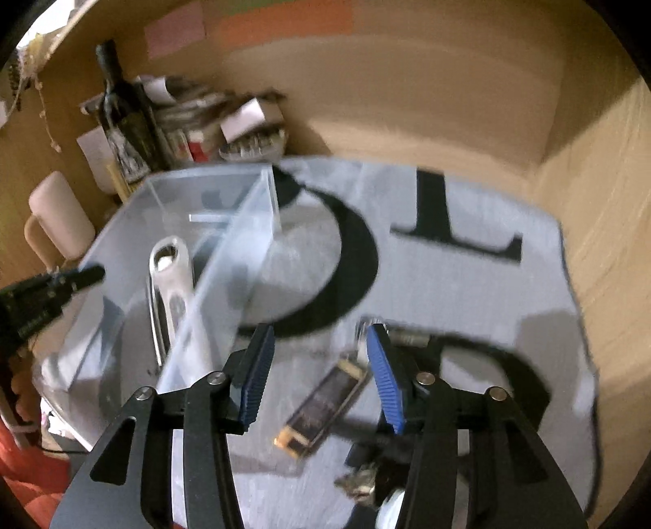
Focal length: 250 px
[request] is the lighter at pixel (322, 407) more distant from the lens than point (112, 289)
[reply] No
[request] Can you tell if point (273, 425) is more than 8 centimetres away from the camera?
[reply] Yes
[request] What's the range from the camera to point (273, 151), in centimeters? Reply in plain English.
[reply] Roughly 32.6 centimetres.
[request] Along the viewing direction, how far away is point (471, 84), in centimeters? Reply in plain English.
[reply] 22.7 centimetres, roughly.
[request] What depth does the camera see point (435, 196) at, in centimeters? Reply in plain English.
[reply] Maybe 28.9 centimetres.
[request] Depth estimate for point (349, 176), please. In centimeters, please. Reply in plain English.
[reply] 31.9 centimetres, roughly.
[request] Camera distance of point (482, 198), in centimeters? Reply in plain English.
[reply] Maybe 27.7 centimetres.
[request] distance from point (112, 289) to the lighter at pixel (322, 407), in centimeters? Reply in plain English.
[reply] ~24.2 centimetres
